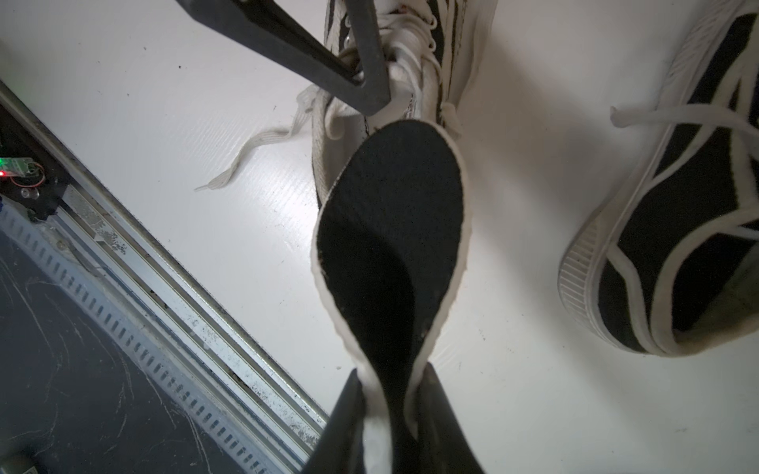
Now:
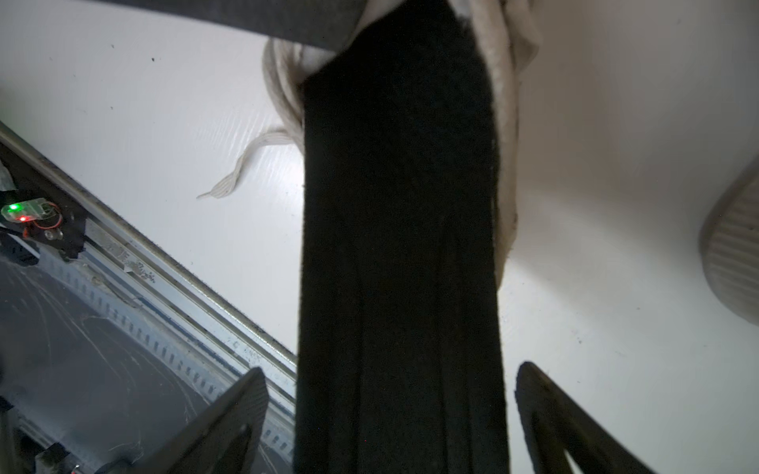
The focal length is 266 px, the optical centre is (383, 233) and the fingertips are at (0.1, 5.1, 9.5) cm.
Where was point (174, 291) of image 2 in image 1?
[144, 264]
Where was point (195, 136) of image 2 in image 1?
[202, 133]
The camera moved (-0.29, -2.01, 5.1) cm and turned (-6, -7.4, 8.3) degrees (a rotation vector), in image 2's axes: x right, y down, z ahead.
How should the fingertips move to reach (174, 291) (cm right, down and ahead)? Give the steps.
In image 1: (144, 264)
Lens distortion: small
With the camera's turn undone = (144, 264) rotated by (6, 7.4, -8.3) degrees = (206, 263)
Shift in x = 206 - 174 = 32 px
Pixels from centre = 206 - 383 = -177 px
Depth = (focal length × move right - pixels from centre × move ahead) / shift = (266 × (-0.29) - (-177) × 5.1) / 32 = (-77.14 - (-902.7)) / 32 = 825.56 / 32 = 25.8 cm
Right of the camera ≈ -20.3 cm
Down from the camera ≈ 5.3 cm
From the fingertips = (right, down, depth) - fingertips = (-20.3, 5.3, 25.8) - (0.1, 5.1, 9.5) = (-20.4, 0.2, 16.3) cm
Would the fingertips close on that exact spot? no
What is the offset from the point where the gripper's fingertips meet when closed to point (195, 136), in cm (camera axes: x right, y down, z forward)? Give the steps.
In image 1: (202, 133)
Lens distortion: small, but non-square pixels can throw off triangulation
Estimated depth ≈ 20.0 cm
Right of the camera ≈ -14.2 cm
Down from the camera ≈ -6.8 cm
From the fingertips = (right, down, depth) - fingertips = (-14.2, -6.8, 20.0) - (0.1, 5.1, 9.5) = (-14.3, -11.9, 10.5) cm
Would the fingertips close on that exact spot? no
